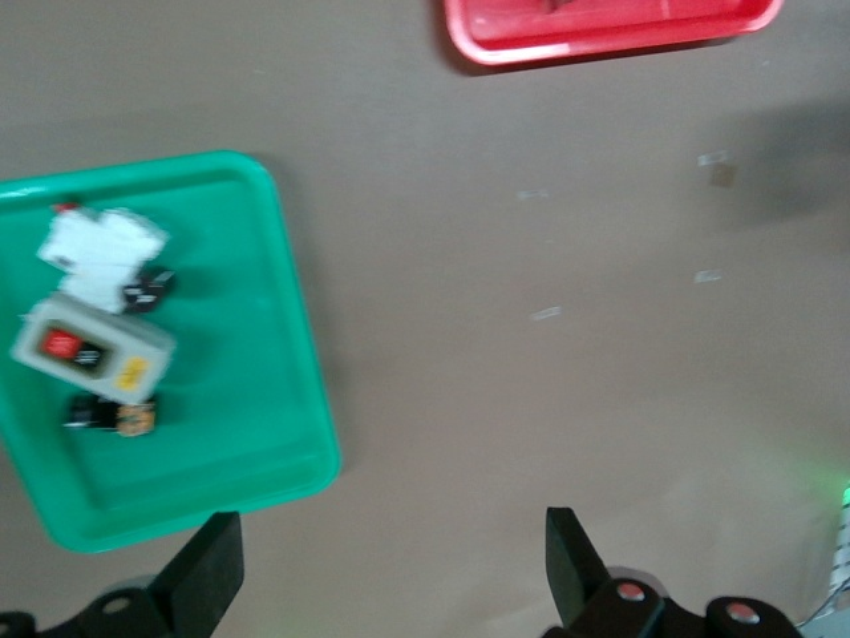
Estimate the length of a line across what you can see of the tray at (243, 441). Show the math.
Actual size ≈ 33.1 cm
Opposite edges: (104, 168), (190, 525)
Size in pixels = √((190 − 104)² + (525 − 168)²) = 367 px
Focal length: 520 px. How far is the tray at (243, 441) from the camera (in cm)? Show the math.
Distance from the camera = focal length × actual size / size in pixels = 520 × 33.1 / 367 = 46.9 cm
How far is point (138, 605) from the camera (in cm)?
10.3
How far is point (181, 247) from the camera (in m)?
0.446
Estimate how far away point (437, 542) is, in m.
0.607
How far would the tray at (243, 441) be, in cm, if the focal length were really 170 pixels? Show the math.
Distance from the camera = focal length × actual size / size in pixels = 170 × 33.1 / 367 = 15.3 cm
